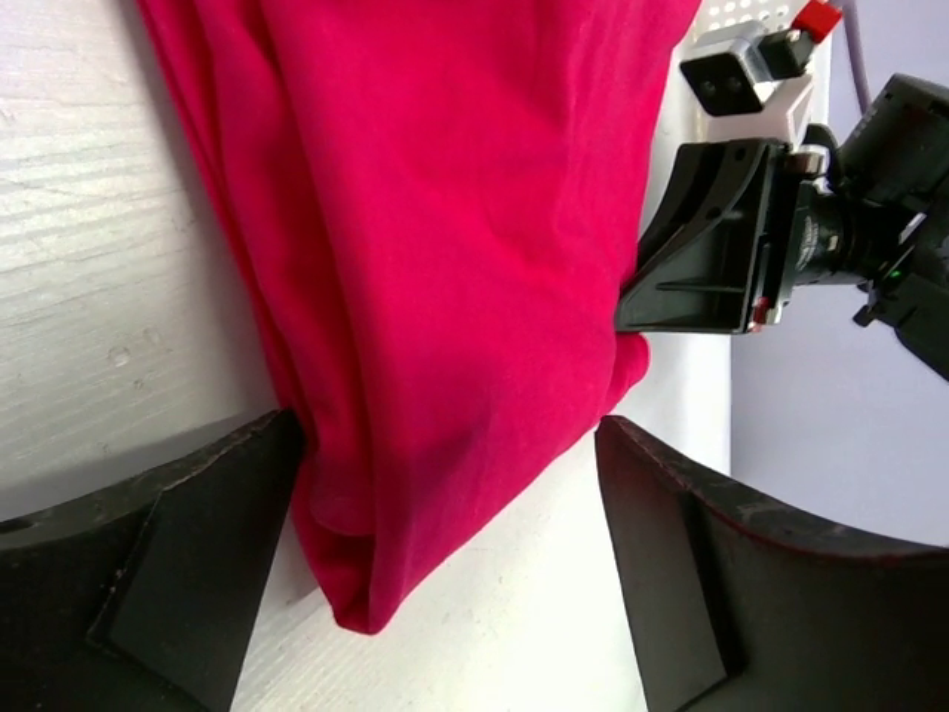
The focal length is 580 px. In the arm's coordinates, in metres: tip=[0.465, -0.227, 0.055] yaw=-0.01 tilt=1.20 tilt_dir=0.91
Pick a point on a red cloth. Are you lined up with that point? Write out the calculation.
Red cloth: at (423, 166)
Where the gripper would land if it went straight down: (439, 426)
Error right in the image ≈ 0.001 m
Error up in the image ≈ 0.067 m
Image right, in the arm's axes = (cos(yaw), sin(yaw)) = (cos(-0.01), sin(-0.01)) = (1.000, -0.010)
Image up, in the arm's axes = (-sin(yaw), cos(yaw)) = (0.010, 1.000)
Move = error right × image right + error up × image up = 0.001 × (1.000, -0.010) + 0.067 × (0.010, 1.000) = (0.002, 0.067) m
Goal = tip + move = (0.465, -0.227) + (0.002, 0.067) = (0.467, -0.160) m
Distance to move = √(0.002² + 0.067²) = 0.067 m
Lined up (within 0.02 m)? 0.067 ≥ 0.02, so no
